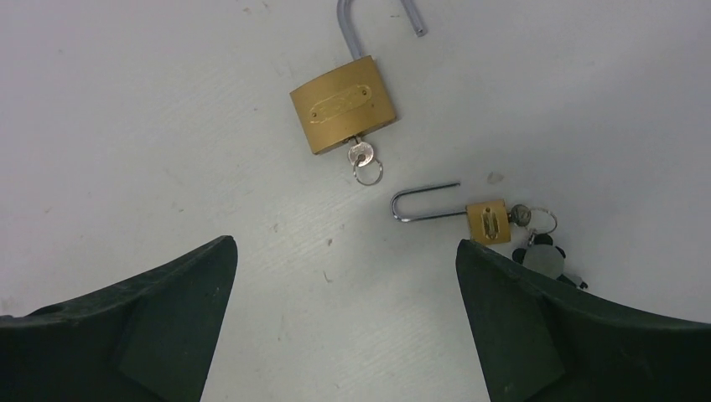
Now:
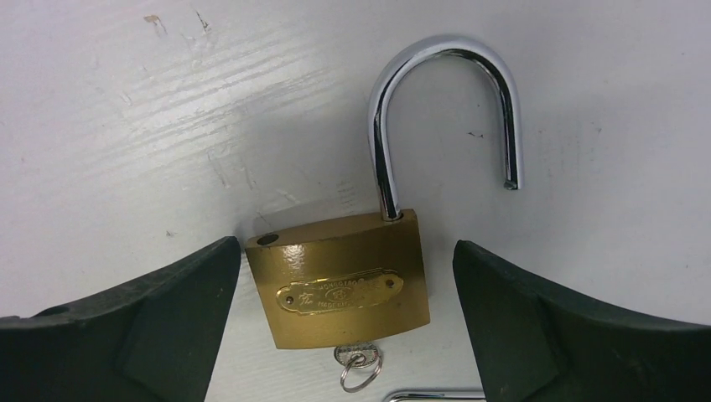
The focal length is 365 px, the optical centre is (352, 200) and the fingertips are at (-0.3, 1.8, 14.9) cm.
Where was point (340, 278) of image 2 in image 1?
[337, 94]
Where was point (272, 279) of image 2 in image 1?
[304, 105]
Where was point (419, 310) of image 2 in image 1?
[386, 108]
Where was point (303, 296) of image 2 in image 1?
[321, 110]
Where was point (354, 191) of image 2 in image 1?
[341, 60]
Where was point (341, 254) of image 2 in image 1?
[334, 79]
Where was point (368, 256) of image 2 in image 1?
[349, 78]
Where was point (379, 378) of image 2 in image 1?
[383, 178]
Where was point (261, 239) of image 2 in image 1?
[296, 89]
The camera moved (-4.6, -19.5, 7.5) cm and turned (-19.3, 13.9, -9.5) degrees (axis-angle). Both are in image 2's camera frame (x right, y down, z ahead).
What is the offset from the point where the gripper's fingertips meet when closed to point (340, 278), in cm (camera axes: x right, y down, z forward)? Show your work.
Same point in image 1: (337, 94)
Lens distortion: small
With the camera's turn undone = (337, 94) rotated by (19.3, -13.9, 9.5) degrees = (268, -78)
Disparity in y = -78 - 278 = -356 px
Pixels from centre = -78 - 200 = -278 px
Depth = (focal length * move down - pixels from centre * move ahead) / disparity = (365 * (-19.5) - (-278) * 7.5) / (-356) = (-7117.5 - (-2085)) / (-356) = -5032.5 / (-356) = 14.1 cm
Right of the camera = (x - centre x) * depth / focal length = (340 - 352) * 14.1 / 365 = -0.5 cm
Down from the camera = (y - centre y) * depth / focal length = (278 - 200) * 14.1 / 365 = 3.0 cm
From the fingertips = (right, down, depth) - fingertips = (-0.5, 3.0, 14.1) - (-0.3, 1.8, 14.9) = (-0.2, 1.2, -0.8) cm
Is that point where the fingertips would close? yes
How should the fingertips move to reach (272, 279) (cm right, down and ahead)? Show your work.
Same point in image 1: (304, 105)
Lens distortion: small
With the camera's turn undone = (304, 105) rotated by (19.3, -13.9, 9.5) degrees = (224, -75)
Disparity in y = -75 - 279 = -354 px
Pixels from centre = -75 - 200 = -275 px
Depth = (focal length * move down - pixels from centre * move ahead) / disparity = (365 * (-19.5) - (-275) * 7.5) / (-354) = (-7117.5 - (-2062.5)) / (-354) = -5055 / (-354) = 14.3 cm
Right of the camera = (x - centre x) * depth / focal length = (272 - 352) * 14.3 / 365 = -3.1 cm
Down from the camera = (y - centre y) * depth / focal length = (279 - 200) * 14.3 / 365 = 3.1 cm
From the fingertips = (right, down, depth) - fingertips = (-3.1, 3.1, 14.3) - (-0.3, 1.8, 14.9) = (-2.8, 1.3, -0.6) cm
Is that point where the fingertips would close? maybe
